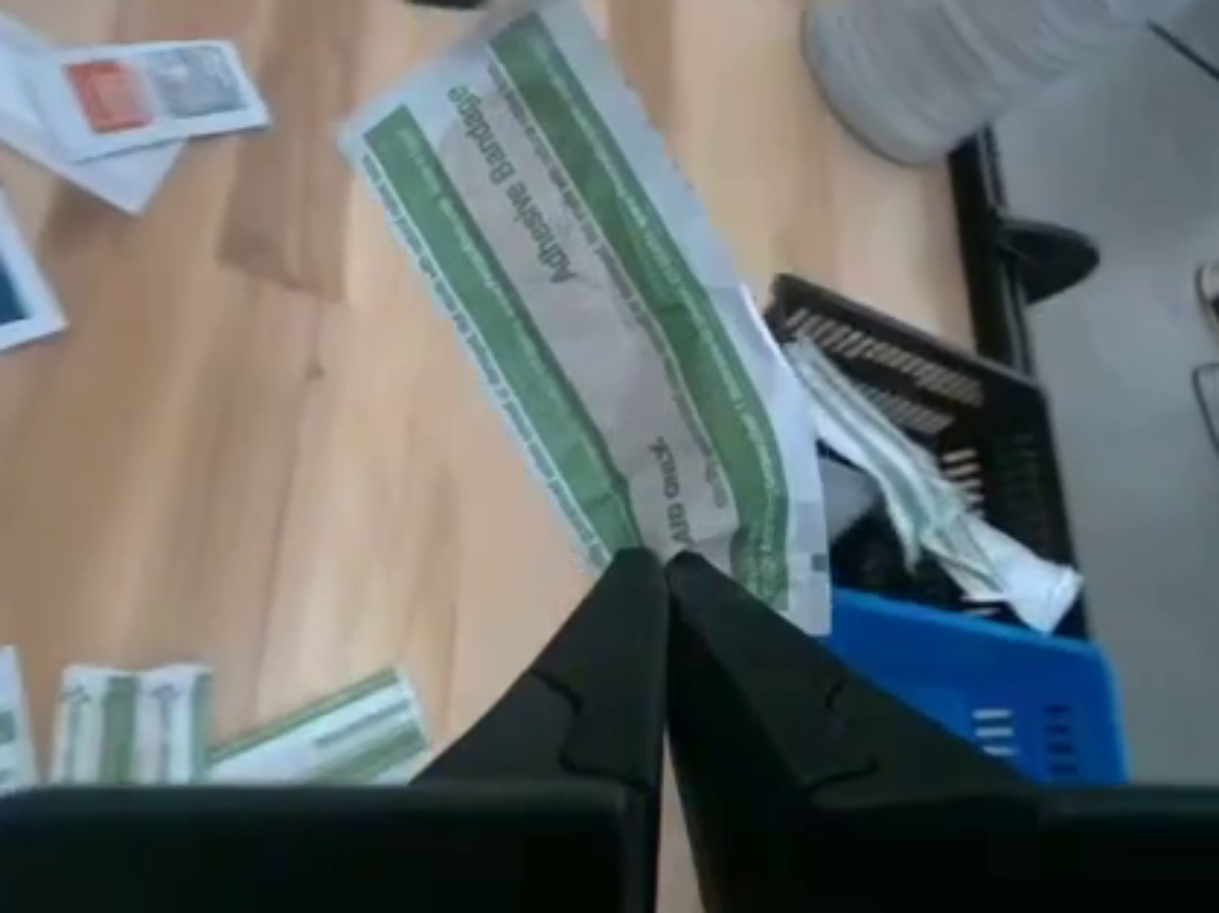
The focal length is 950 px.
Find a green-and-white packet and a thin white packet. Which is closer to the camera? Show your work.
Green-and-white packet: pixel (507, 152), depth ≈ 11.4 cm
Thin white packet: pixel (126, 94), depth ≈ 27.3 cm
Compare the depths: 11.4 < 27.3
Answer: green-and-white packet
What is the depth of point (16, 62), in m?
0.259
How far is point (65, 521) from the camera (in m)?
0.230
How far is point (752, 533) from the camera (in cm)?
10.8
